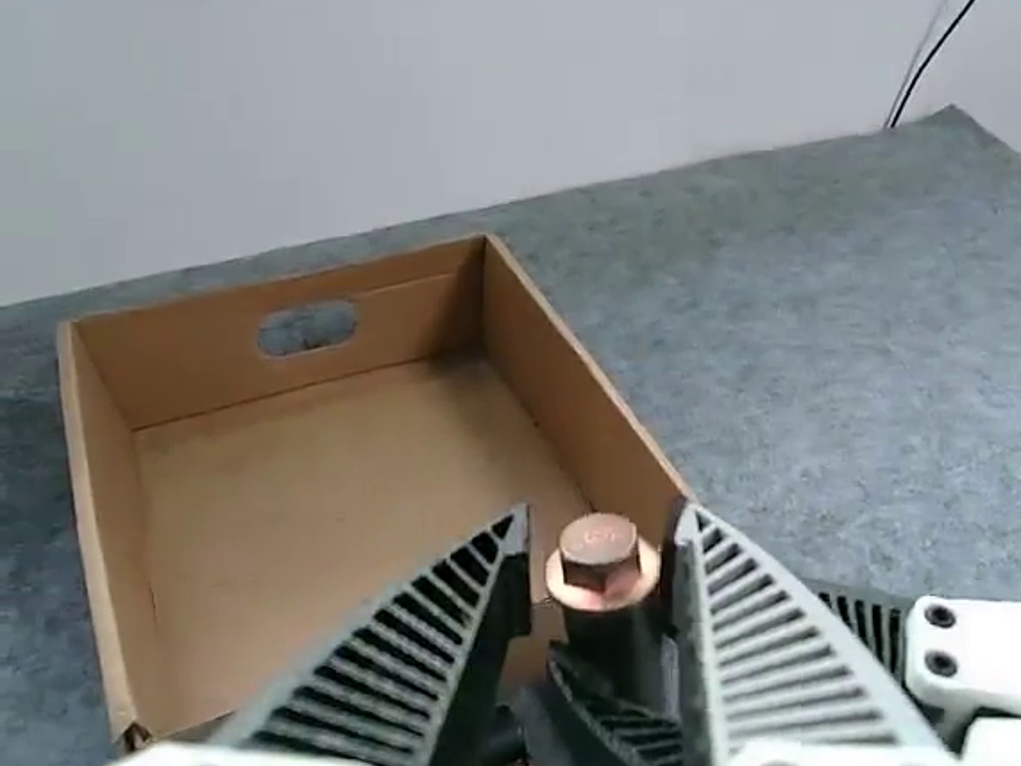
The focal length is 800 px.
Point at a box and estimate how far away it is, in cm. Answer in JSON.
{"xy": [269, 471], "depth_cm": 35.8}
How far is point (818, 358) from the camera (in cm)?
45.6
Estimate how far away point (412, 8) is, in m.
0.439
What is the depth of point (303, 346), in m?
0.426
